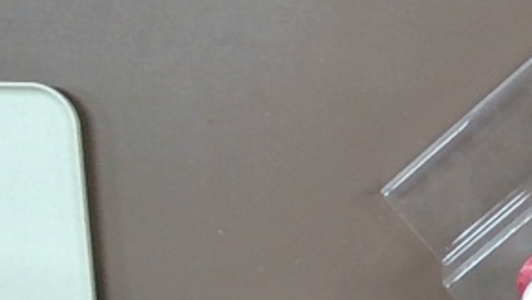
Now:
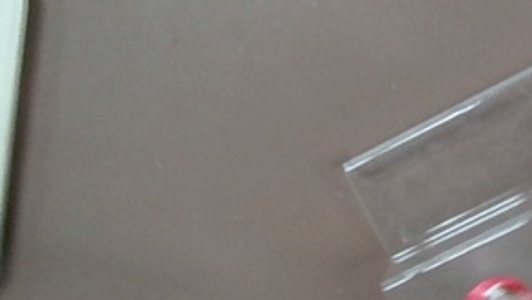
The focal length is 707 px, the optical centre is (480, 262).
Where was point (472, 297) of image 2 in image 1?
[524, 272]
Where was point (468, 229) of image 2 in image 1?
[504, 218]
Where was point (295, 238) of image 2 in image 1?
[353, 266]
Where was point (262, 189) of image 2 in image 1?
[314, 230]
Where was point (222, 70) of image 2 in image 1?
[256, 136]
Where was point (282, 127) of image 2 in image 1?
[319, 172]
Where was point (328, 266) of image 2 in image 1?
[387, 283]
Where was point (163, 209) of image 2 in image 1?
[233, 269]
